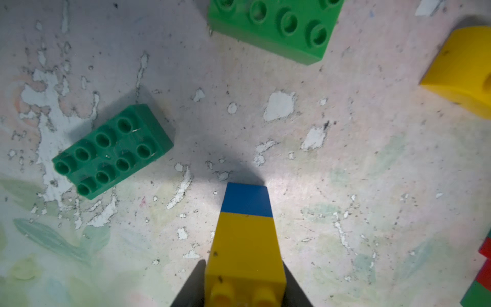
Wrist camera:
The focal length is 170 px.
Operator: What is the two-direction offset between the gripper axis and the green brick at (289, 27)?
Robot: right 24 millimeters, up 106 millimeters
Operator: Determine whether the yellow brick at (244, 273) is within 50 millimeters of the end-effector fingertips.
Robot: yes
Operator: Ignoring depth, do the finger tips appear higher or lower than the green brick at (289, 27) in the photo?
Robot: lower
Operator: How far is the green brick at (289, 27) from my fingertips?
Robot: 118 millimeters
